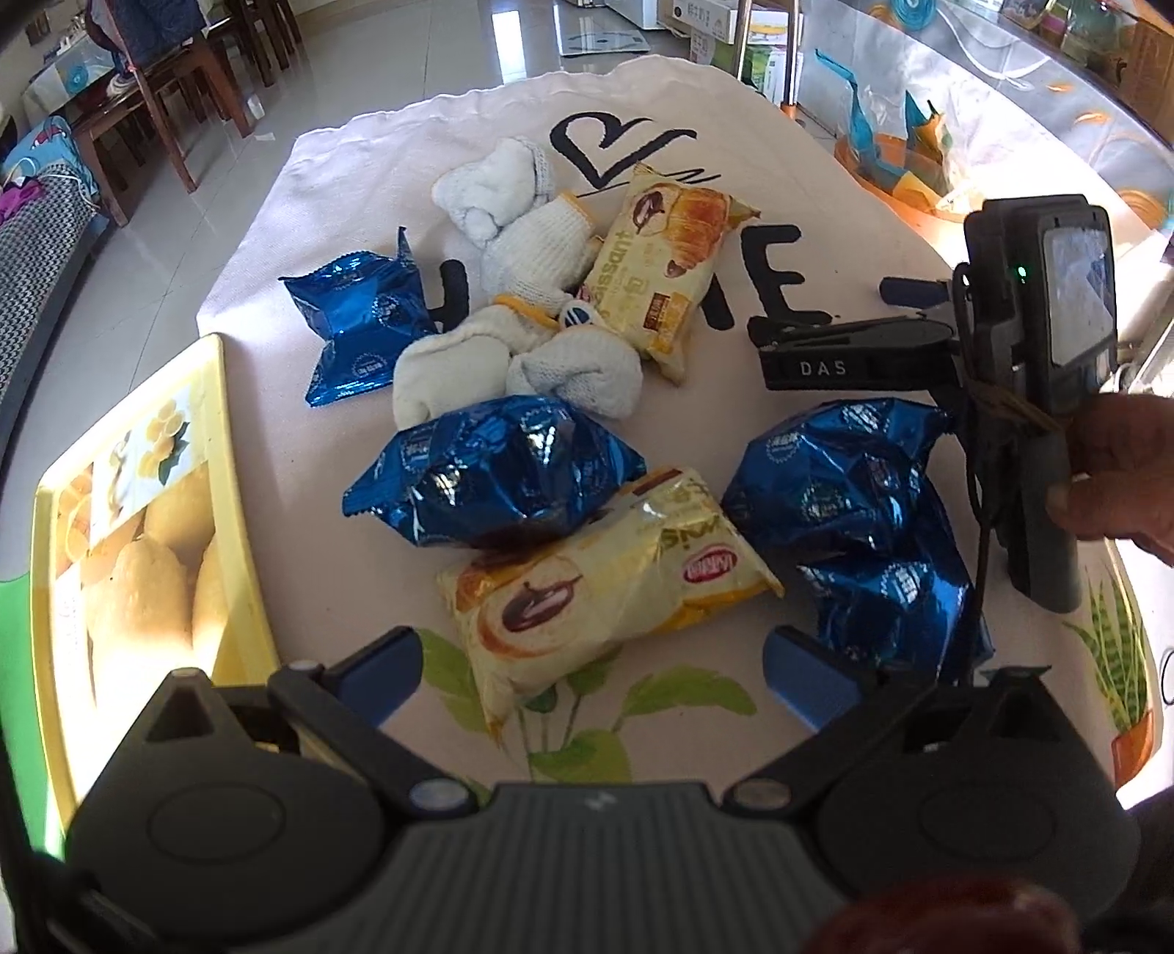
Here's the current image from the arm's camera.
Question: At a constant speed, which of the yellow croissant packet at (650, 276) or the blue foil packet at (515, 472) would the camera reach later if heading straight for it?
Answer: the yellow croissant packet

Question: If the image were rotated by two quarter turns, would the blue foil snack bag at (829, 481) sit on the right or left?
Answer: left

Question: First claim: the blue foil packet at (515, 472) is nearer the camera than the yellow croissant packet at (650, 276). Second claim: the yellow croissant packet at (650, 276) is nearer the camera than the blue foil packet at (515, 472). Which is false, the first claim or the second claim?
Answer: the second claim

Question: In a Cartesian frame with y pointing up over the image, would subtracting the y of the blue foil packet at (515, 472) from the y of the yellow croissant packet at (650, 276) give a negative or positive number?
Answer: positive

